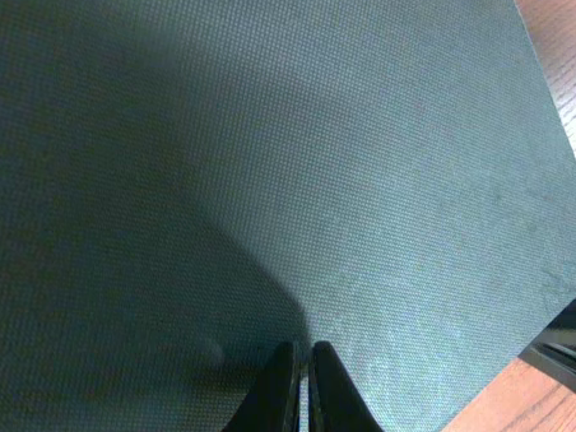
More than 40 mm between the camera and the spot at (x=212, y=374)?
yep
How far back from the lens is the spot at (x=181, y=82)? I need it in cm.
9.6 cm
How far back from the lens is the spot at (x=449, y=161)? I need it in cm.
12.3 cm
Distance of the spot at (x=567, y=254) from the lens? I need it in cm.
13.8 cm
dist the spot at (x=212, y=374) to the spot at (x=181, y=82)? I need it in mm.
69 mm
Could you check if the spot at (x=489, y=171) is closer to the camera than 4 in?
nope
